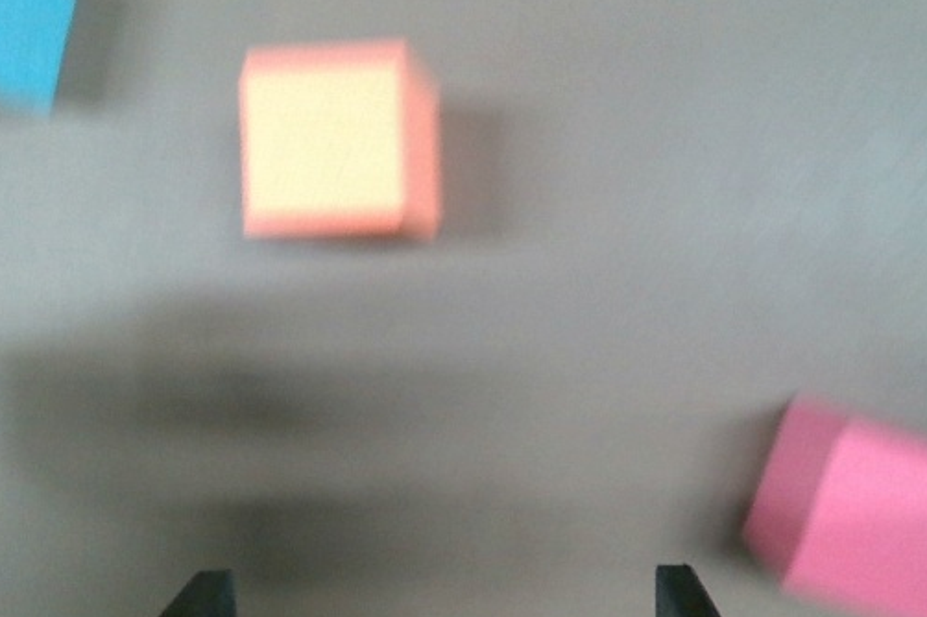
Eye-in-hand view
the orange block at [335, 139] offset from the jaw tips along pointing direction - 9.8cm
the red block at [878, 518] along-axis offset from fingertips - 7.3cm
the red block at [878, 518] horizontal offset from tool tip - 14.1cm to the right
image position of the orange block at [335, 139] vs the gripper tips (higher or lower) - higher
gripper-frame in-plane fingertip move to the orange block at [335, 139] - 4.4cm to the left, 11.1cm up
